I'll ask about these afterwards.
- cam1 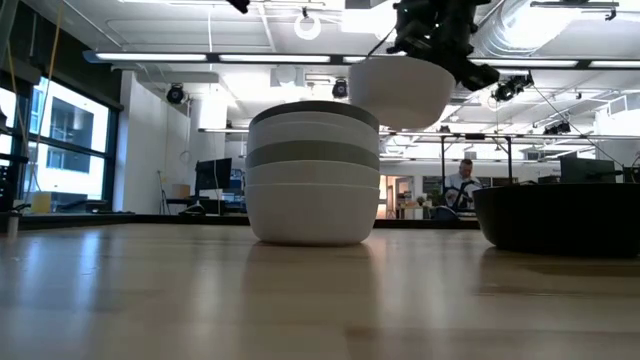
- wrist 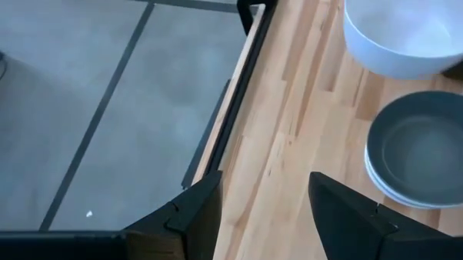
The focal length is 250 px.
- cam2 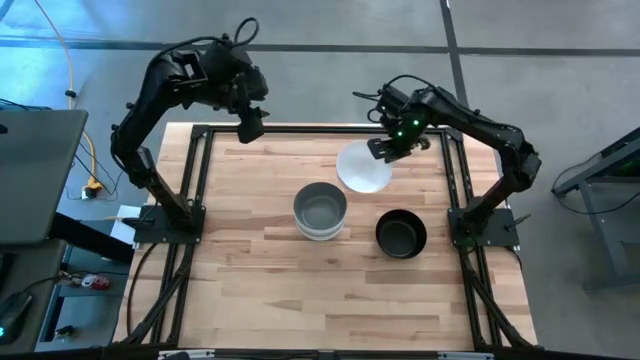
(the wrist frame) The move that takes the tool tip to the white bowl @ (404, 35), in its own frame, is 0.198 meters to the right, 0.076 meters up and 0.263 meters forward.
